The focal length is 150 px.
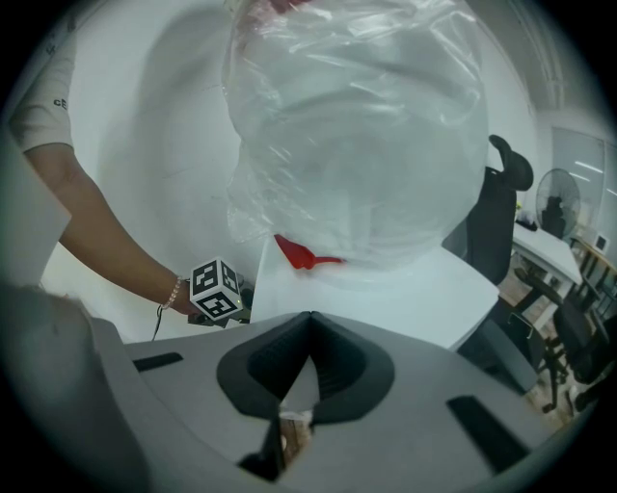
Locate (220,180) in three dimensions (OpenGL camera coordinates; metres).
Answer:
(-0.171, 0.124, -0.241)

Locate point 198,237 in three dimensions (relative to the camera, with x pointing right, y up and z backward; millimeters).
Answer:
(-243, 16, -272)

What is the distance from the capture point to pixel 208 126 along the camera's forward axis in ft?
0.636

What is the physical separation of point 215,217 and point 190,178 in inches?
3.72

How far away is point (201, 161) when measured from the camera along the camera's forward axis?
21.8 cm

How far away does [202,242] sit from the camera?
0.279 m

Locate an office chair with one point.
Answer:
(500, 208)

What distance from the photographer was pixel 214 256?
0.295m

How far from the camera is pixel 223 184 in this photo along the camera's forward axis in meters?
0.245

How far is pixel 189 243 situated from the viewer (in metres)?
0.272

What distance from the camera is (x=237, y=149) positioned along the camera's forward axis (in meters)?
0.225

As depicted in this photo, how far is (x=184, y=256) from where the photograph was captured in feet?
0.917
